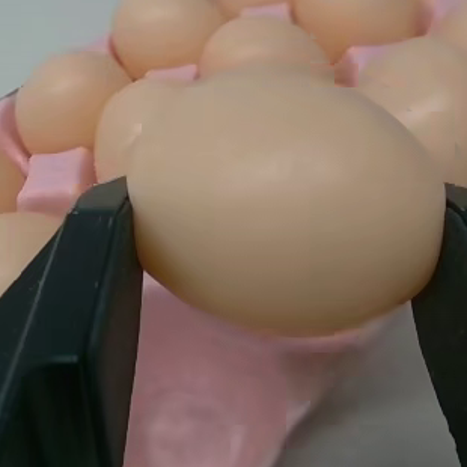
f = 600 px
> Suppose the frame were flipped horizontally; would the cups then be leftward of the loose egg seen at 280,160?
no
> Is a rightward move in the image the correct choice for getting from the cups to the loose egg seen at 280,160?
yes
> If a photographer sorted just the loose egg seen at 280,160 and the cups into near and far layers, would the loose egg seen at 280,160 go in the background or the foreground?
the foreground
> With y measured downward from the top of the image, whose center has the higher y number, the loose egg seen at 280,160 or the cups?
the cups
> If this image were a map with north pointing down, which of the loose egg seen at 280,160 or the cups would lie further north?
the cups
